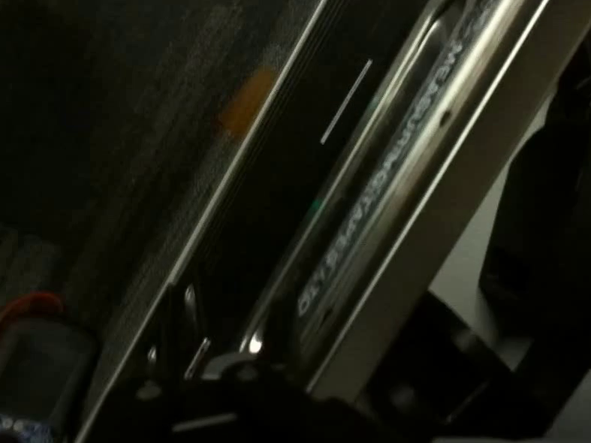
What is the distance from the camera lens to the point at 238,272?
597 mm

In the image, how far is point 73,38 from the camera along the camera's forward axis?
0.919 meters

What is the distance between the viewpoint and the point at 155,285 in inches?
41.96

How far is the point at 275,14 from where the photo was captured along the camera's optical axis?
97.5 cm

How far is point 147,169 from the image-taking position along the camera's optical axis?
1.002m

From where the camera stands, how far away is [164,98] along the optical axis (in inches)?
38.36

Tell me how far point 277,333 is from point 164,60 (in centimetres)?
90.1

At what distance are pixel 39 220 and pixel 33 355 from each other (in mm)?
236

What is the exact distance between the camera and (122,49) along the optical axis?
940 millimetres

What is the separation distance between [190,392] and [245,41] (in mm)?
929

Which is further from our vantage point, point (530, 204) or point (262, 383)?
point (530, 204)

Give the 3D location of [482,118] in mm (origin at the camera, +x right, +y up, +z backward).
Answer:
(51, 28, -148)

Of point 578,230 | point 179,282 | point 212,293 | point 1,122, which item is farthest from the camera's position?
point 1,122

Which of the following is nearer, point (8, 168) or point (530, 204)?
point (530, 204)

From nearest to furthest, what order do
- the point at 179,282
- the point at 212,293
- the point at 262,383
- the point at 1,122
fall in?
the point at 262,383 → the point at 212,293 → the point at 179,282 → the point at 1,122

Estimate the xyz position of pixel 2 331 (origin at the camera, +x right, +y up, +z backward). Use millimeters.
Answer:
(-520, -198, -1028)

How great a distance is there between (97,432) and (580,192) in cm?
18.2

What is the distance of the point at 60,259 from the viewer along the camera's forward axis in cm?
101.6

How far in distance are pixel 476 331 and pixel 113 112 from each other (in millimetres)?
862

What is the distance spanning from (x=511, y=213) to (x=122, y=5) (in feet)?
2.820

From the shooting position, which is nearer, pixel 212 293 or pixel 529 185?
pixel 529 185

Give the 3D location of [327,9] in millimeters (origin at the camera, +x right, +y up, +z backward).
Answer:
(43, 274, -723)

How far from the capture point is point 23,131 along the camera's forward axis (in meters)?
0.944
